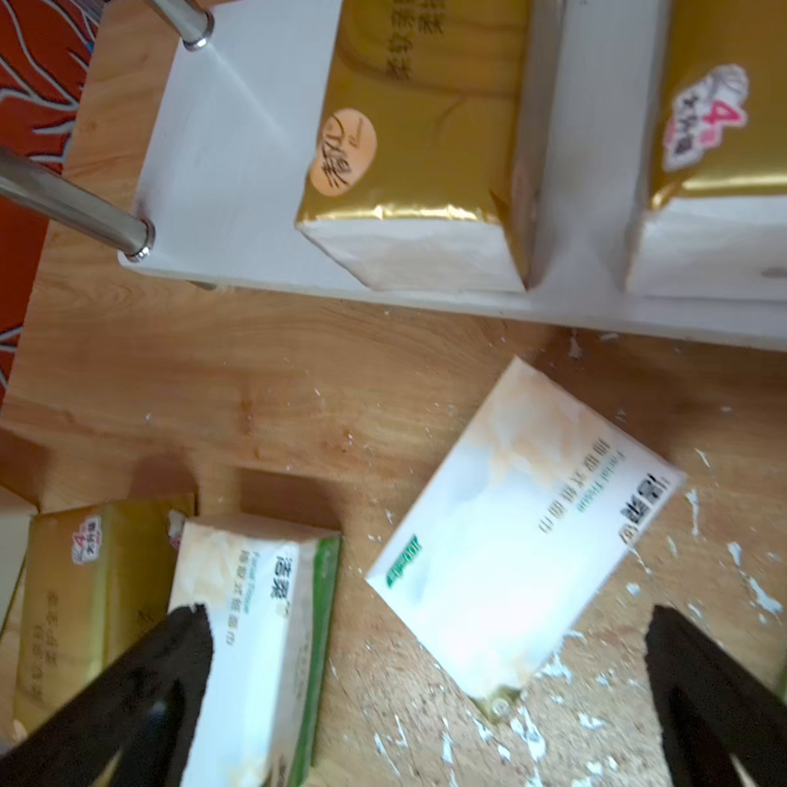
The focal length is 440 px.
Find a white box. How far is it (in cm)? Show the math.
Pixel: (545, 493)
Edges: (432, 654), (601, 416)
Apparent size = sqrt((601 - 432)**2 + (654 - 416)**2) = 292 px
Actual size ~ 13.2 cm
Depth = focal length * actual size / apparent size = 440 * 13.2 / 292 = 19.9 cm
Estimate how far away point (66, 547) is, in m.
0.29
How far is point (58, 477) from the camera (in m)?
0.41
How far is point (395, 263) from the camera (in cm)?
19.9
